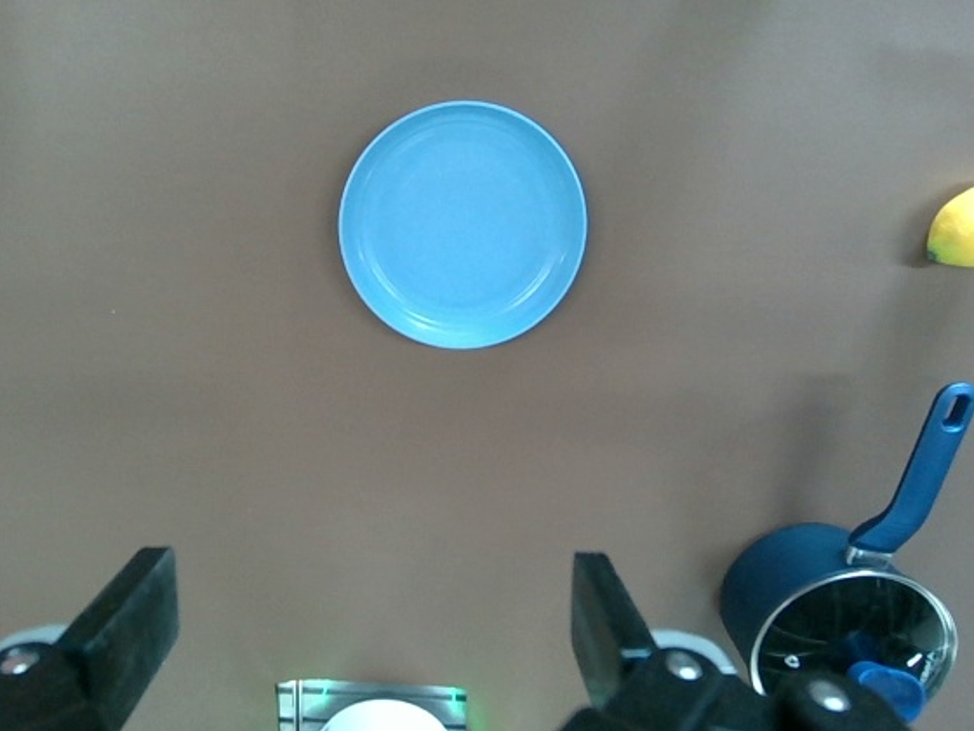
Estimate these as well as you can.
To line the tool tip up with the blue plate at (461, 207), do you move up or down in the image? -> up
Do you need to move left to be aligned with the blue plate at (461, 207)? -> no
By how much should the gripper move forward to bring its tips level with the blue plate at (461, 207)? -> 15.9 inches
